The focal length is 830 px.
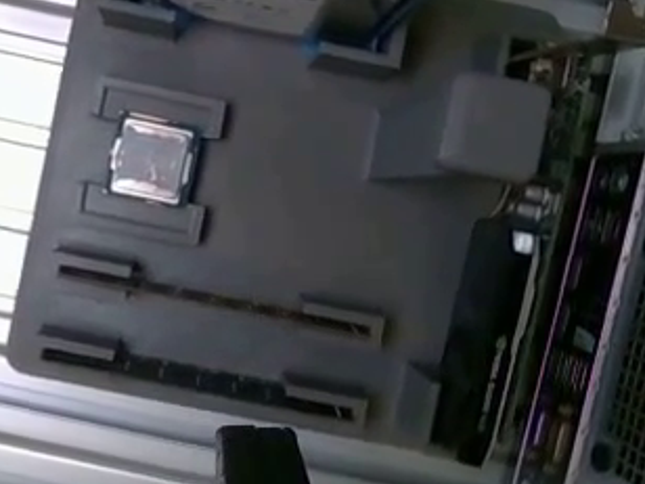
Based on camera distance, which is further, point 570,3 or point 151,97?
point 570,3

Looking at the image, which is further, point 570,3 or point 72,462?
point 570,3

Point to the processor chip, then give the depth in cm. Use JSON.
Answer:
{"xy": [151, 158], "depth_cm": 34.8}

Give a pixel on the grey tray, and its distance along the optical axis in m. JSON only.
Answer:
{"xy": [302, 200], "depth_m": 0.371}

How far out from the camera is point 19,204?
0.356 meters

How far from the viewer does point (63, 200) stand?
13.83 inches

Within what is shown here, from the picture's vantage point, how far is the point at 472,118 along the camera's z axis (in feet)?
0.793

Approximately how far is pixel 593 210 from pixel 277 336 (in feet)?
0.482

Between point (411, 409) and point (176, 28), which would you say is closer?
point (176, 28)

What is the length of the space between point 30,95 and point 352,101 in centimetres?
14.5

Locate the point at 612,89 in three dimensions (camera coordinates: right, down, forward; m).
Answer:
(0.128, -0.069, 0.389)

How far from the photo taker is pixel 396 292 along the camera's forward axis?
1.246 feet

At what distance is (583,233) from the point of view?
0.381m

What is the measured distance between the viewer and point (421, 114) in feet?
0.946

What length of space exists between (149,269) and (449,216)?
0.136m

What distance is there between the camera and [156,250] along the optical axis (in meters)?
0.360

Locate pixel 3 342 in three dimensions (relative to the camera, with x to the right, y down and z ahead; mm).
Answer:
(-144, 46, 360)

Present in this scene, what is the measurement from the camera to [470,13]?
38.1 cm

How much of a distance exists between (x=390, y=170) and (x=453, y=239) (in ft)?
0.209
